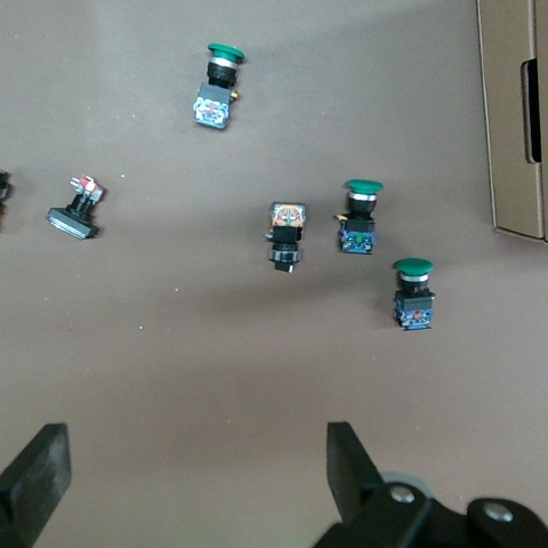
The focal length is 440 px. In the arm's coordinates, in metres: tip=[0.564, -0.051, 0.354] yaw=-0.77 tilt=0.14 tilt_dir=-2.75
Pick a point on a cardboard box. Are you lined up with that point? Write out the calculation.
Cardboard box: at (537, 114)
Spot straight below the gripper: (230, 250)
Offset right in the image: about 0.275 m
Offset up in the image: about 0.140 m
Image right, in the arm's axes = (cos(yaw), sin(yaw)) = (cos(-0.77), sin(-0.77)) = (0.718, -0.696)
Image up, in the arm's axes = (-sin(yaw), cos(yaw)) = (0.696, 0.718)
Move = offset right * image right + offset up * image up = 0.275 * (0.718, -0.696) + 0.140 * (0.696, 0.718) = (0.295, -0.091) m
Goal = tip + move = (0.564, -0.051) + (0.295, -0.091) = (0.859, -0.142) m
Length of the move = sqrt(0.295^2 + (-0.091)^2) = 0.309 m
Lined up (within 0.02 m)? 0.309 >= 0.02, so no
